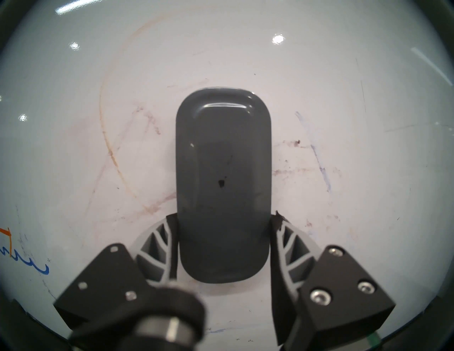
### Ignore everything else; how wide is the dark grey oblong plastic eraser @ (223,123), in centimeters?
6.0 cm

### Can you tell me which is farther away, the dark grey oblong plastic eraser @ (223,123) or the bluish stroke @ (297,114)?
The bluish stroke

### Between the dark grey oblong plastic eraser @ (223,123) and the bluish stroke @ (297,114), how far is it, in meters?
0.066 m

